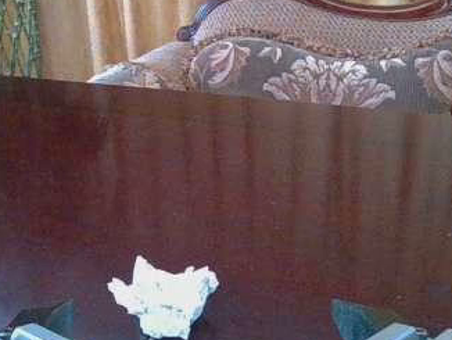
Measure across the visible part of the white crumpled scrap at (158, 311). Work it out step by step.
True size ~ 2.7 cm
Opposite edges: (154, 337), (165, 271)
Apparent size = sqrt((165 - 154)**2 + (337 - 271)**2) = 67 px
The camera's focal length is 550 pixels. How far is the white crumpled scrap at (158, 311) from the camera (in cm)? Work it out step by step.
Distance = focal length * true size / apparent size = 550 * 2.7 / 67 = 22.2 cm
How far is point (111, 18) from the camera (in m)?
2.474
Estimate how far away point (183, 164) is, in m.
0.382
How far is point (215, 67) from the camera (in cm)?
145.4
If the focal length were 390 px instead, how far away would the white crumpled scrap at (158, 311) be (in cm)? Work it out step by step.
Distance = focal length * true size / apparent size = 390 * 2.7 / 67 = 15.7 cm
